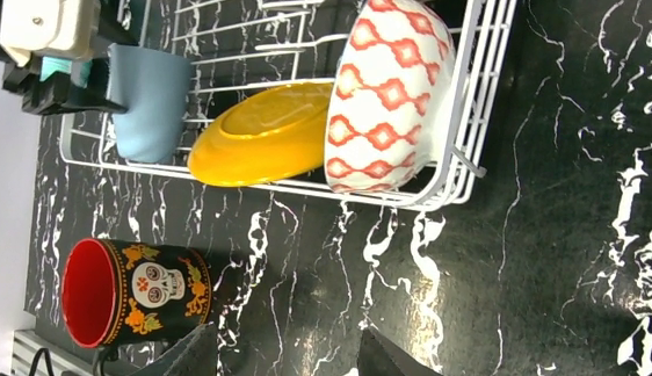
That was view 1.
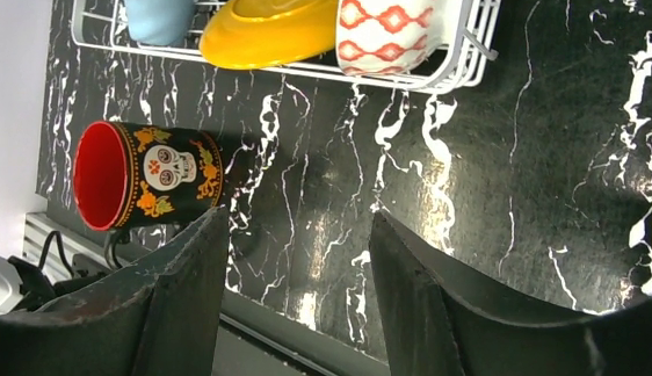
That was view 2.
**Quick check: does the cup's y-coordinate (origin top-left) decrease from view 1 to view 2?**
yes

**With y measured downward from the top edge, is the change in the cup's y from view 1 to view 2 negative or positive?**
negative

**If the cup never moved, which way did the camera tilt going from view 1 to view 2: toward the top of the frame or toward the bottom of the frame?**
toward the bottom of the frame

